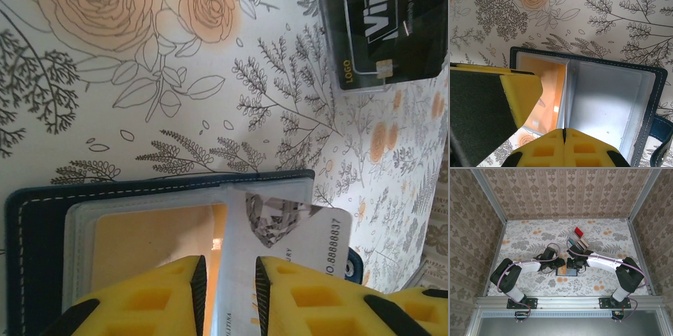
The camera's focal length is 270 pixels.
Along the camera's viewing axis, how much farther is the white card at (301, 231) than the surface at (338, 295)? Approximately 37 mm.
Need depth of the orange card at (155, 245) from the camera. About 98 mm from the camera.
Could you estimate how far the surface at (78, 21) is from the camera? I'd say 79 mm.
The surface at (23, 320) is how far from the camera? Roughly 78 mm.
distance camera the surface at (121, 289) Its depth is about 68 mm.
Estimate the camera's range to the surface at (416, 315). That's 106 mm.
Length of the straight line joining the orange card at (155, 245) and the white card at (301, 231)? The distance is about 54 mm.
Give me the direct distance from the surface at (416, 315) to the surface at (194, 73). I get 129 mm.
